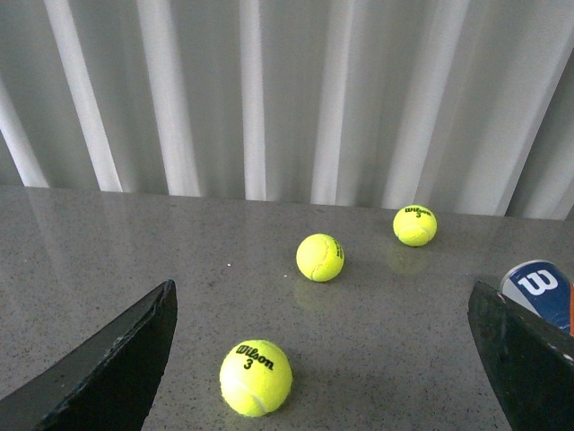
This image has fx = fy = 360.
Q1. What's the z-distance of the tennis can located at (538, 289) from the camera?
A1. 35.9 centimeters.

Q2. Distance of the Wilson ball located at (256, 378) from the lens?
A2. 31.3 centimeters.

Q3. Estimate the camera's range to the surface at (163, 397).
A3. 35.0 centimeters.

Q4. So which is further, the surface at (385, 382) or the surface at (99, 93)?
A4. The surface at (99, 93).

